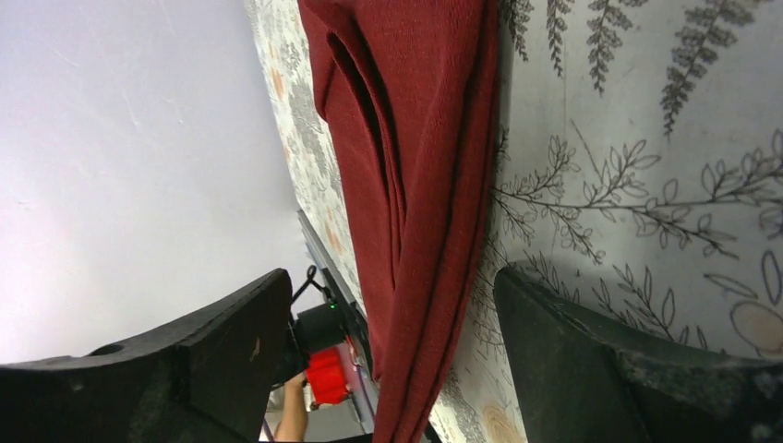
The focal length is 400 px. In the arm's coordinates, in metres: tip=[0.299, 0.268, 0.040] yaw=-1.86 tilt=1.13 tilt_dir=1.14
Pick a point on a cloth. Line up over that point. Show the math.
Cloth: at (403, 54)
Where the gripper would land: (408, 269)
Offset right in the image: about -0.048 m
Offset up in the image: about 0.061 m
Image right, in the arm's axes = (cos(yaw), sin(yaw)) = (cos(-1.86), sin(-1.86)) = (-0.285, -0.958)
Image up, in the arm's axes = (-sin(yaw), cos(yaw)) = (0.958, -0.285)
Move = offset right * image right + offset up * image up = -0.048 * (-0.285, -0.958) + 0.061 * (0.958, -0.285) = (0.072, 0.029) m
Target = tip + move = (0.299, 0.268) + (0.072, 0.029) = (0.371, 0.297) m
Length of the move = sqrt(0.072^2 + 0.029^2) = 0.078 m
Already lined up (within 0.02 m)? 0.078 >= 0.02, so no
